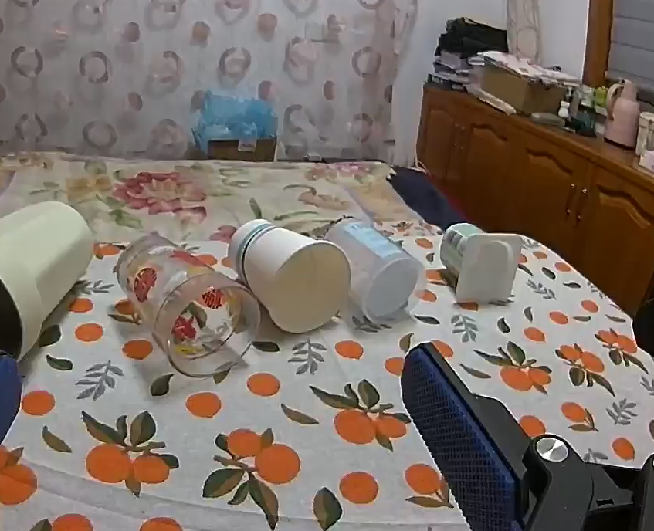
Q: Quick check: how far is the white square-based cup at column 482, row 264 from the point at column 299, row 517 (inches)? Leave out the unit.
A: 10.8
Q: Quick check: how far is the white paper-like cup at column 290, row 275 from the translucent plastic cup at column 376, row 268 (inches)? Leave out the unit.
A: 2.7
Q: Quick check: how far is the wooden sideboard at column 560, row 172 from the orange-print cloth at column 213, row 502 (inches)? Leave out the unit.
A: 64.9
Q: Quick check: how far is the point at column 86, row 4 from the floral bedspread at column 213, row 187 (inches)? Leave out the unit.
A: 46.5
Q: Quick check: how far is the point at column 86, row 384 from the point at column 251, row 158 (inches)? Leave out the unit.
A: 70.2
